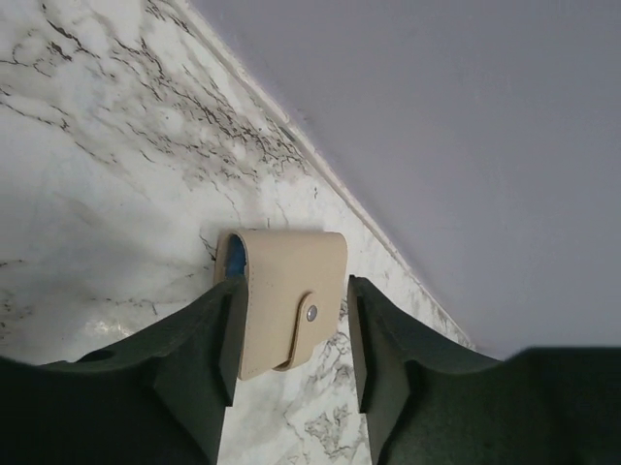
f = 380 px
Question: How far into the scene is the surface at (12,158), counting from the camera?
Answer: 11.8 centimetres

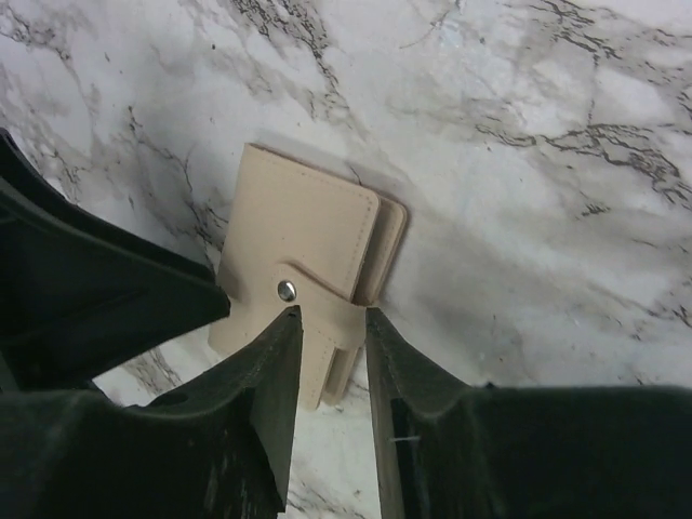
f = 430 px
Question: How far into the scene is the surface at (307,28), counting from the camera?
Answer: 17.4 centimetres

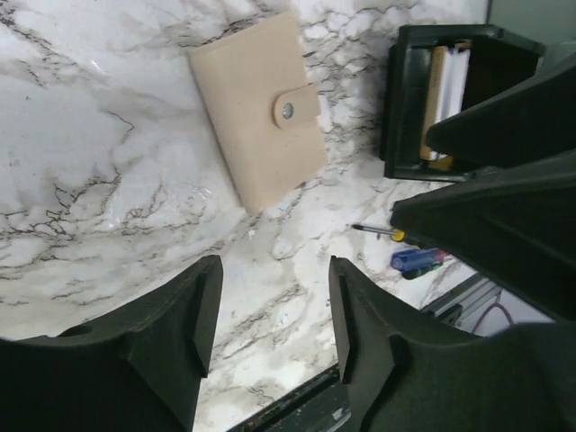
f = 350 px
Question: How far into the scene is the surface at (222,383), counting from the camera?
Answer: 27.9 centimetres

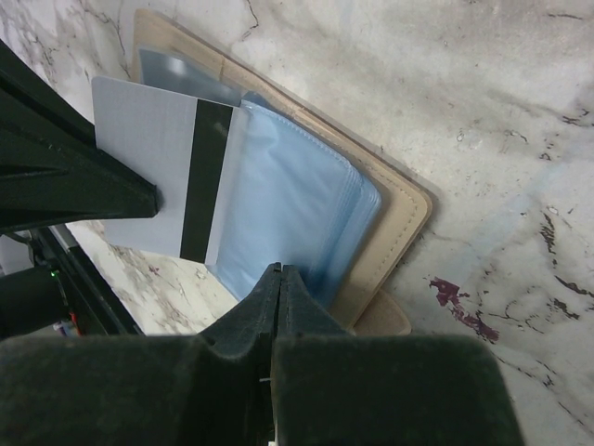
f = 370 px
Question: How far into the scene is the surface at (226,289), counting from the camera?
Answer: 18.5 centimetres

